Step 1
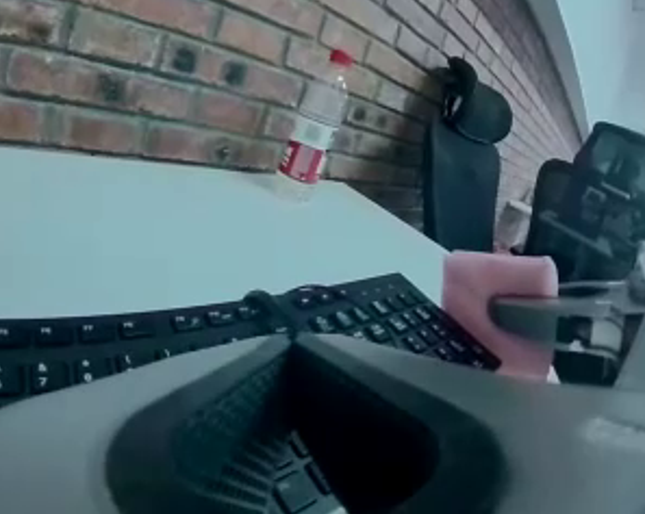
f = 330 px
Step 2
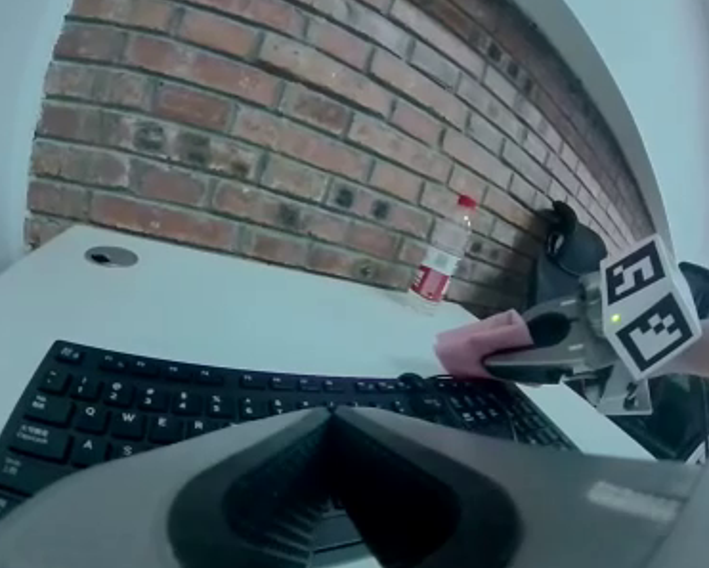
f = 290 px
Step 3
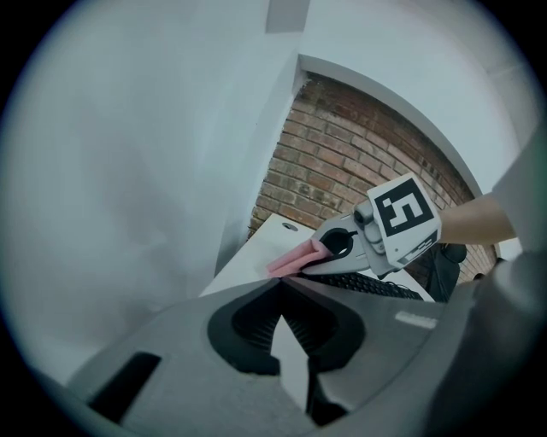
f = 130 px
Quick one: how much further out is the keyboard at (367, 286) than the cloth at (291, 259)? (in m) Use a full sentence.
From the viewpoint, the keyboard at (367, 286) is farther than the cloth at (291, 259) by approximately 0.043 metres.
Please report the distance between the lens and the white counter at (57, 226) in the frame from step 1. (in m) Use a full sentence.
The distance from the camera to the white counter at (57, 226) in the frame from step 1 comes out to 0.220 metres.
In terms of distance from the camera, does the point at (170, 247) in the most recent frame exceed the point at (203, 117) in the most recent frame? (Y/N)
Y.
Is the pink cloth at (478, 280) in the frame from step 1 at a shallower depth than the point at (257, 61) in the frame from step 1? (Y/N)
Y.
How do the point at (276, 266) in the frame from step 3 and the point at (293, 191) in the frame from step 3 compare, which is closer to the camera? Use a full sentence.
For the point at (276, 266) in the frame from step 3 versus the point at (293, 191) in the frame from step 3, closer to the camera is the point at (276, 266) in the frame from step 3.
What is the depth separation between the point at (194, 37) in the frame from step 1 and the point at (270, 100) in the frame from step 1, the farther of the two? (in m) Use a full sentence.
The additional distance from the camera to the point at (270, 100) in the frame from step 1, beyond the point at (194, 37) in the frame from step 1, is 0.131 metres.
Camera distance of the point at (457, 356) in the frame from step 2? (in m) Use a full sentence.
Relative to the camera, the point at (457, 356) in the frame from step 2 sits at a depth of 0.293 metres.
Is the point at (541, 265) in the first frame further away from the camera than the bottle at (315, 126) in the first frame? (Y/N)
N.
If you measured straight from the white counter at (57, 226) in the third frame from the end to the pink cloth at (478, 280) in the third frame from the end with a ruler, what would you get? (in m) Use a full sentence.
Measured point to point, the white counter at (57, 226) in the third frame from the end and the pink cloth at (478, 280) in the third frame from the end are 0.356 metres apart.
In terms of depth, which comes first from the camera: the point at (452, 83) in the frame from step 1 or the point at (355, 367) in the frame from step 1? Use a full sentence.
Between the point at (452, 83) in the frame from step 1 and the point at (355, 367) in the frame from step 1, the one more in the foreground is the point at (355, 367) in the frame from step 1.
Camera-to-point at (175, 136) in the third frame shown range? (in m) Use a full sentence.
Judging by eye, the point at (175, 136) in the third frame shown is 0.234 metres from the camera.
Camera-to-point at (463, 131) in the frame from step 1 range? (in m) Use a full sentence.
Looking through the camera, the point at (463, 131) in the frame from step 1 is about 0.668 metres away.
